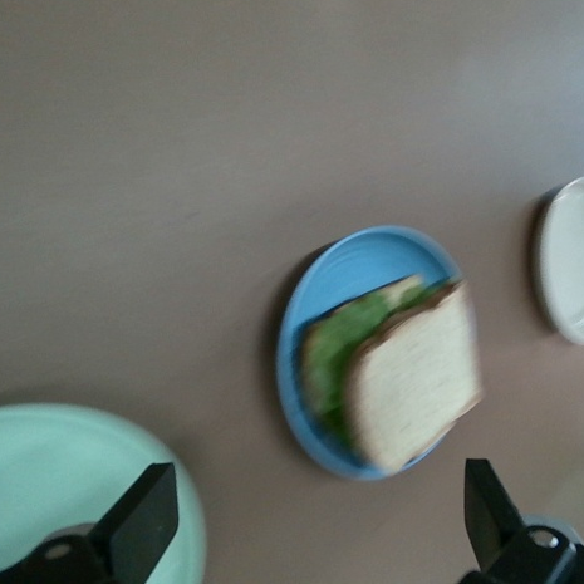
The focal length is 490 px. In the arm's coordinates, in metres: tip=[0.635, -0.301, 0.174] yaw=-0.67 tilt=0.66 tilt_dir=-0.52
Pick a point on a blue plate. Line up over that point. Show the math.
Blue plate: pixel (377, 256)
Spot straight below the gripper: (164, 389)
Error right in the picture ~ 0.172 m
Error up in the picture ~ 0.089 m
Picture right, in the arm's axes = (cos(yaw), sin(yaw)) = (cos(-0.67), sin(-0.67)) = (0.784, -0.621)
Picture up, in the arm's axes = (-sin(yaw), cos(yaw)) = (0.621, 0.784)
Move = error right * picture right + error up * picture up = 0.172 * (0.784, -0.621) + 0.089 * (0.621, 0.784) = (0.190, -0.037) m
Target = tip + move = (0.635, -0.301) + (0.190, -0.037) = (0.825, -0.338) m
Distance to move = sqrt(0.190**2 + (-0.037)**2) = 0.194 m
Lined up before moving (within 0.02 m)? 0.194 >= 0.02, so no
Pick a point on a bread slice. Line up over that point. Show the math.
Bread slice: pixel (413, 379)
Spot straight below the gripper: (164, 389)
Error right in the picture ~ 0.180 m
Error up in the picture ~ -0.011 m, after correcting for the viewing angle (in raw pixels, the point is above the landing spot)
Picture right, in the arm's axes = (cos(yaw), sin(yaw)) = (cos(-0.67), sin(-0.67)) = (0.784, -0.621)
Picture up, in the arm's axes = (-sin(yaw), cos(yaw)) = (0.621, 0.784)
Move = error right * picture right + error up * picture up = 0.180 * (0.784, -0.621) + (-0.011) * (0.621, 0.784) = (0.134, -0.120) m
Target = tip + move = (0.635, -0.301) + (0.134, -0.120) = (0.769, -0.421) m
Distance to move = sqrt(0.134**2 + (-0.120)**2) = 0.180 m
Lined up before moving (within 0.02 m)? 0.180 >= 0.02, so no
